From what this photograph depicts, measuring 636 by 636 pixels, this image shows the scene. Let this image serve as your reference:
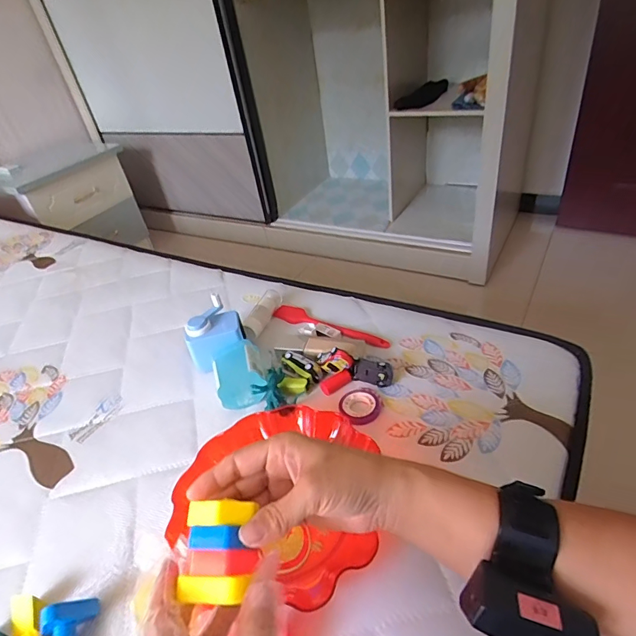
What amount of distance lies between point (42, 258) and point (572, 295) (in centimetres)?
141.4

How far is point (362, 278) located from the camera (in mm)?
1647

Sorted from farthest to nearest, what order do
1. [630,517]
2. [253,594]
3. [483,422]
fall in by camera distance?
[483,422], [630,517], [253,594]

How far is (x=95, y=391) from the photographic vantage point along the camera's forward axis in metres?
0.618

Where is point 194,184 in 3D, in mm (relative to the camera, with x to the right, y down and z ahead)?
(-484, -526, 1703)

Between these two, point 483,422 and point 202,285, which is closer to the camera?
point 483,422

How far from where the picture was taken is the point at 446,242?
4.512ft

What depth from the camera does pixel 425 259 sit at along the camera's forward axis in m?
1.409

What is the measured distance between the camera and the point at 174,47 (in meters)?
1.307

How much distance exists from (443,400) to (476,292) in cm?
103.6

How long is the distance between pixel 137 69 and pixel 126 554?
59.99 inches

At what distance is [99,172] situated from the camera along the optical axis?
1523mm

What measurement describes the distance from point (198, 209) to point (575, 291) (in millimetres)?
1404

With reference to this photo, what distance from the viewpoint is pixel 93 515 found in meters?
0.467

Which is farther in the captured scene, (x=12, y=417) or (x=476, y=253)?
(x=476, y=253)

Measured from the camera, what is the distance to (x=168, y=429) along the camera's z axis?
0.544 m

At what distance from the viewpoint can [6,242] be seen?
41.59 inches

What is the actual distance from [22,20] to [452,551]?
188.2 centimetres

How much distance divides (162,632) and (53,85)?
1868mm

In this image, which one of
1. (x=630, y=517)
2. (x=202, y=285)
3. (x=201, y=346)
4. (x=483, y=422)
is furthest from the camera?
(x=202, y=285)

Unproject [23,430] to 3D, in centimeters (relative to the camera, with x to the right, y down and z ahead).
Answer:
(-39.1, 15.0, 57.5)

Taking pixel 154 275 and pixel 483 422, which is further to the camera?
pixel 154 275

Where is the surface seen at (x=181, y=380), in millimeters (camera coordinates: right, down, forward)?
(-195, 90, 618)
